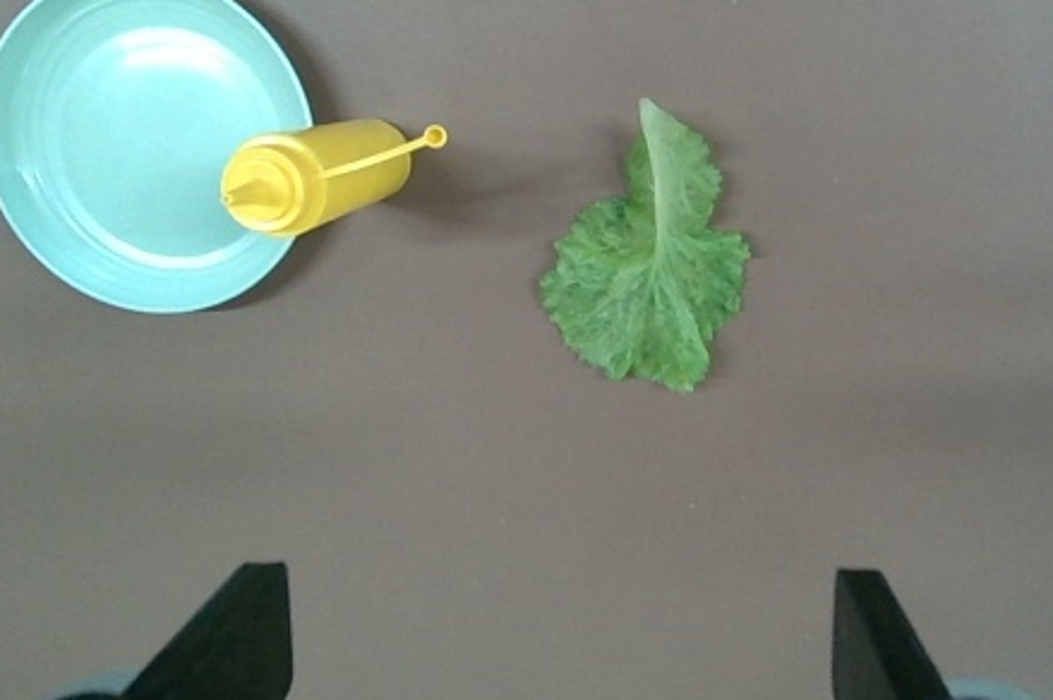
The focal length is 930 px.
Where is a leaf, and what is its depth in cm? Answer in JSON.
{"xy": [644, 284], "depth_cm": 54.8}
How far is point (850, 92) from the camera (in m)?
0.534
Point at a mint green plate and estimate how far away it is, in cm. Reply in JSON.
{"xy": [128, 82], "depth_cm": 54.2}
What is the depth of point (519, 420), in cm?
58.3
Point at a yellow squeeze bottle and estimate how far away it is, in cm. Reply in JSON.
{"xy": [286, 183], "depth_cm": 40.2}
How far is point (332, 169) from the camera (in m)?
0.424
